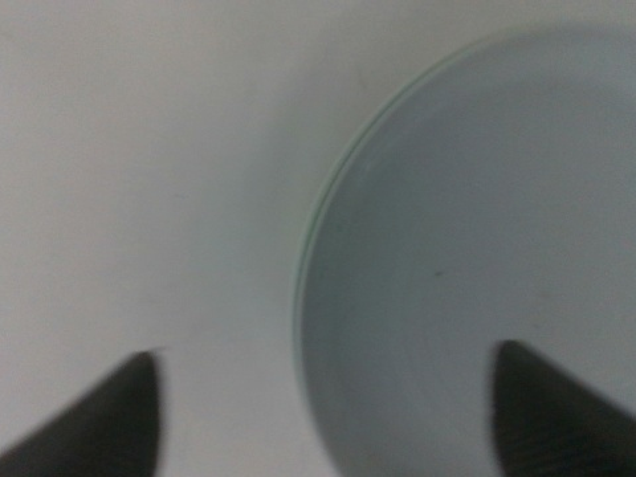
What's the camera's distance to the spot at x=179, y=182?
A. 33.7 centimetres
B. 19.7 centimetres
B. 19.7 centimetres
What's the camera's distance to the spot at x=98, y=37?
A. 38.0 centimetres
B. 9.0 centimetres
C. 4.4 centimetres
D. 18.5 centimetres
D. 18.5 centimetres
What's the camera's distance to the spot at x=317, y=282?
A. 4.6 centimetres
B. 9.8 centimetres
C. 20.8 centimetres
C. 20.8 centimetres
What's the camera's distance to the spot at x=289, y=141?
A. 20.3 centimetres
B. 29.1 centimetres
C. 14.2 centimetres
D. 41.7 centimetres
A. 20.3 centimetres
